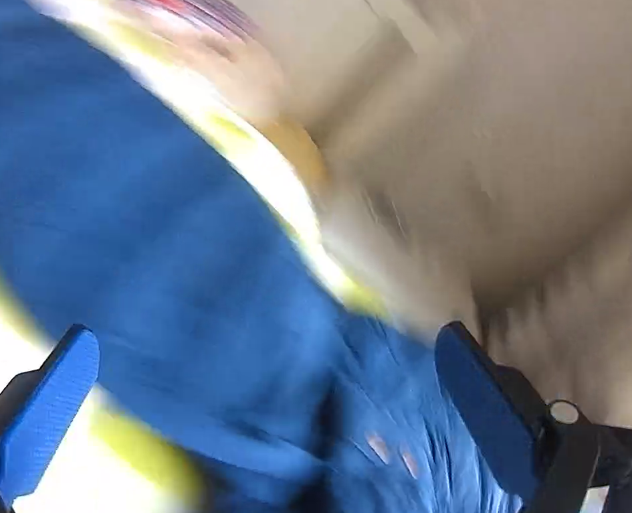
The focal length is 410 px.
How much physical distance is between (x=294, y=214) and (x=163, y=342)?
219mm

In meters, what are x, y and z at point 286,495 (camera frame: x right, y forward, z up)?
(-0.011, 0.184, -0.123)

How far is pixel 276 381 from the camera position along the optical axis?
0.663 feet

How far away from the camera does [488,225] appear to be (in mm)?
1071

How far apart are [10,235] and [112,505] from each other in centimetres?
12.7

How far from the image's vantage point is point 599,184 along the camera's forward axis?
94.6cm

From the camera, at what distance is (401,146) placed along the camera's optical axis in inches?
39.44

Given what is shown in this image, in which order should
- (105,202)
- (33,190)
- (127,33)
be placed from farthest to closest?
(127,33) → (105,202) → (33,190)

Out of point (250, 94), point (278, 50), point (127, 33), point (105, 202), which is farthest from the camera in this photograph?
point (278, 50)

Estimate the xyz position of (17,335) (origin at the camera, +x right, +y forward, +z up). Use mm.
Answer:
(-117, 130, -35)

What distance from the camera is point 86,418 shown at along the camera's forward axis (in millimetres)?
158

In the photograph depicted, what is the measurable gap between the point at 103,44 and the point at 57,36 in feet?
0.148

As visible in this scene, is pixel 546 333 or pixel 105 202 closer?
pixel 105 202

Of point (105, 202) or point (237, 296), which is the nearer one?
point (105, 202)

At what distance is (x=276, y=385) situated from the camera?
0.201 metres

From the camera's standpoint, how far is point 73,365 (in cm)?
8.9

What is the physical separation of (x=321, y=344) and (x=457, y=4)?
3.030 ft

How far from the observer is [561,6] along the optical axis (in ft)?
2.472

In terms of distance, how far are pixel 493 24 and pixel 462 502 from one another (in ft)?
3.204

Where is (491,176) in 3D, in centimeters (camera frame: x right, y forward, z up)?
(47.0, 100.4, 20.1)

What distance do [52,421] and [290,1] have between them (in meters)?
1.003

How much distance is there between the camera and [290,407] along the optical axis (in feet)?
0.664
